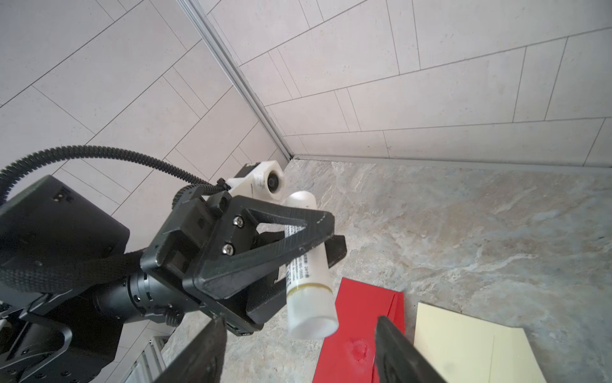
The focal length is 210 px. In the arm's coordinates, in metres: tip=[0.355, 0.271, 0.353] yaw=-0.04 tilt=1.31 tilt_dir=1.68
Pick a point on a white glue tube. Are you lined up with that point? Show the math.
White glue tube: pixel (311, 306)
Spot straight below the gripper: (300, 334)
Offset right in the image ≈ 0.008 m
Offset up in the image ≈ 0.009 m
Image right, in the arm's axes = (cos(yaw), sin(yaw)) = (cos(-0.04), sin(-0.04)) = (0.999, -0.040)
Image up, in the arm's axes = (-sin(yaw), cos(yaw)) = (0.040, 0.999)
Move = offset right × image right + offset up × image up = 0.008 × (0.999, -0.040) + 0.009 × (0.040, 0.999) = (0.008, 0.009) m
Goal = tip + move = (0.355, 0.271) + (0.008, 0.009) = (0.363, 0.280) m
Distance to move = √(0.008² + 0.009²) = 0.012 m
Lined up (within 0.02 m)? 0.012 < 0.02, so yes
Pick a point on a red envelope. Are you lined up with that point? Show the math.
Red envelope: pixel (364, 301)
Spot straight below the gripper: (300, 334)
Offset right in the image ≈ -0.033 m, ignoring height (the point only appears right of the landing spot because of the viewpoint)
Offset up in the image ≈ 0.141 m
Image right, in the arm's axes = (cos(yaw), sin(yaw)) = (cos(-0.04), sin(-0.04)) = (0.999, -0.040)
Image up, in the arm's axes = (-sin(yaw), cos(yaw)) = (0.040, 0.999)
Move = offset right × image right + offset up × image up = -0.033 × (0.999, -0.040) + 0.141 × (0.040, 0.999) = (-0.027, 0.142) m
Goal = tip + move = (0.355, 0.271) + (-0.027, 0.142) = (0.328, 0.413) m
Distance to move = √((-0.027)² + 0.142²) = 0.145 m
Lined up (within 0.02 m)? 0.145 ≥ 0.02, so no
